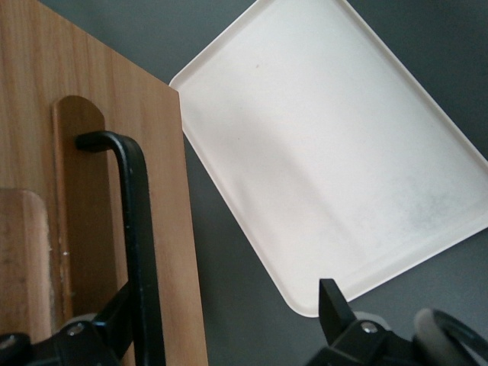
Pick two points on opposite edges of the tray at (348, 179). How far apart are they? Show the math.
Real size ≈ 27.3 cm
Edges: (226, 200), (419, 85)
Size in pixels = √((419 - 226)² + (200 - 85)²) = 225 px
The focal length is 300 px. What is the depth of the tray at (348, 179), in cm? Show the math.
Distance from the camera = focal length × real size / size in pixels = 300 × 27.3 / 225 = 36.4 cm
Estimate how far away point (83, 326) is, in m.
0.098
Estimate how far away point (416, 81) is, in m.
0.330
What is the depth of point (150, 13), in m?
0.467
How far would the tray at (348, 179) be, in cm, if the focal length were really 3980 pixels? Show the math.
Distance from the camera = focal length × real size / size in pixels = 3980 × 27.3 / 225 = 482.9 cm
